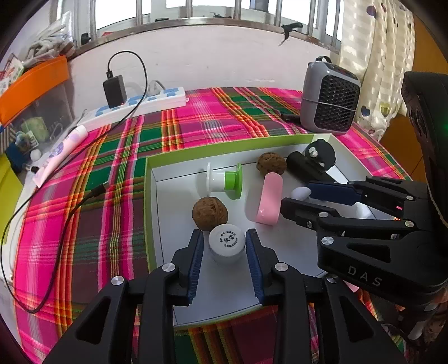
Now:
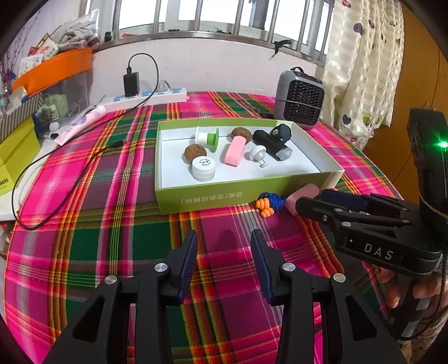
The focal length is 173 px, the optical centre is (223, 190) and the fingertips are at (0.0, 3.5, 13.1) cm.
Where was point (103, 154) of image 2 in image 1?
[82, 207]
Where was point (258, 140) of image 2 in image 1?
[291, 169]
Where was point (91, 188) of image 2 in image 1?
[75, 268]
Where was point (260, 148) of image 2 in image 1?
[303, 191]
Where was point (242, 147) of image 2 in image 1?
[280, 195]
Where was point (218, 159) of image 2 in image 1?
[243, 211]
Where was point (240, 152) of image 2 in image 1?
[278, 203]
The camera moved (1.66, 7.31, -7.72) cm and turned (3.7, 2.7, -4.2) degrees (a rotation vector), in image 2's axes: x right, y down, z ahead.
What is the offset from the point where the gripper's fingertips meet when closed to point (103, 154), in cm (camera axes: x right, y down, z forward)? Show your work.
Same point in image 1: (82, 207)
Lens distortion: too large to triangulate
Depth ~ 21.8 cm
Right of the camera ~ -18.9 cm
Down from the camera ~ -5.6 cm
Offset = (right, down, depth) - fingertips = (-18.9, -5.6, 21.8) - (0.0, 3.5, 13.1) = (-18.9, -9.1, 8.7) cm
Between the fingers? no
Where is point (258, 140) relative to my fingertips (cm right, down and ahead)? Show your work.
Same point in image 1: (291, 169)
Lens distortion: small
Without the rotation = (291, 169) rotated by (-3.7, -2.7, 4.2) degrees = (282, 185)
Parallax in y = 185 - 140 = 45 px
Pixels from centre = 185 - 190 = -5 px
Depth = (focal length * move down - pixels from centre * move ahead) / parallax = (173 * 7.31 - (-5) * (-7.72)) / 45 = (1264.63 - 38.6) / 45 = 1226.03 / 45 = 27.2 cm
Right of the camera ~ 5.6 cm
Down from the camera ~ -8.1 cm
Offset = (right, down, depth) - fingertips = (5.6, -8.1, 27.2) - (0.0, 3.5, 13.1) = (5.6, -11.6, 14.1) cm
Between the fingers? no
